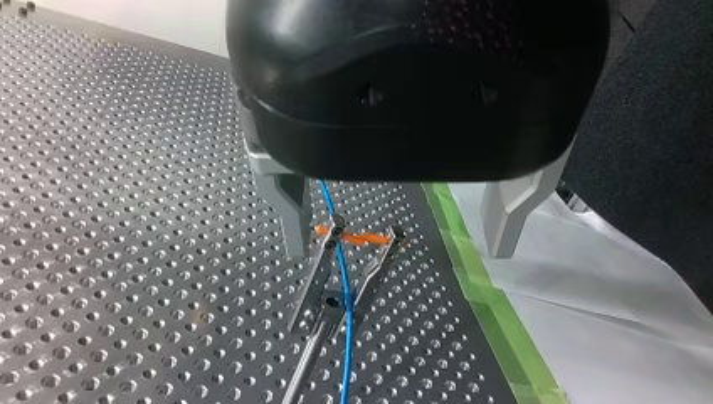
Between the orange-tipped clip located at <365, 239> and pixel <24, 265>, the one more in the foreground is the orange-tipped clip located at <365, 239>.
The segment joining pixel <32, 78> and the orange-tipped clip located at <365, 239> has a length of 507 millimeters.
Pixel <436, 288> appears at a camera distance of 479 millimeters.
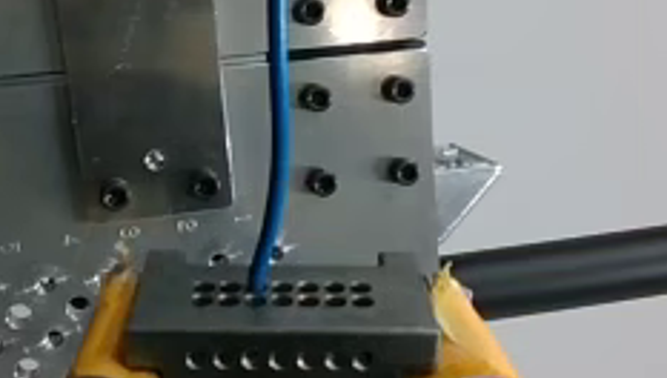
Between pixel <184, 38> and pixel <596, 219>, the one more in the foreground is pixel <184, 38>.
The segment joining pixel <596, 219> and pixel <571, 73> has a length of 67 millimeters.
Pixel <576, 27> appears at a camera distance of 354 millimeters.
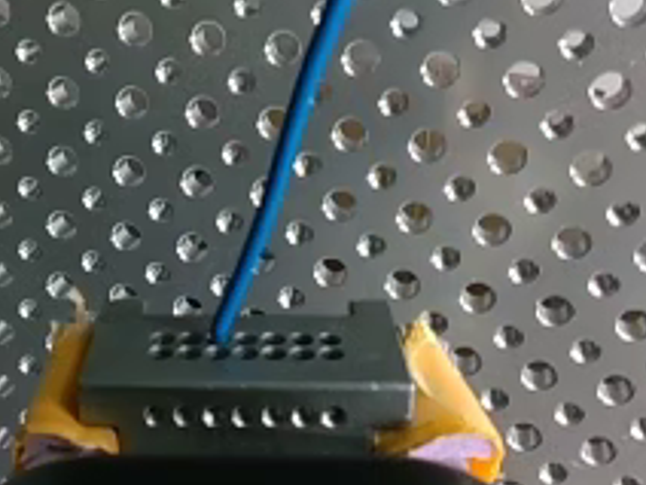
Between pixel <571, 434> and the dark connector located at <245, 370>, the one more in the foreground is the dark connector located at <245, 370>.
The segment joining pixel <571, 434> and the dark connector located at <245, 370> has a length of 177 millimeters.
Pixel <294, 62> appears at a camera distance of 236 millimeters.
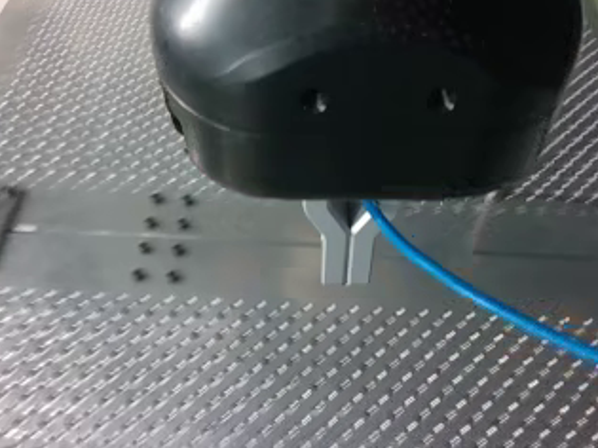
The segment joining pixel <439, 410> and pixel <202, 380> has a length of 186 millimeters.
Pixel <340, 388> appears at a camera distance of 452 millimeters.
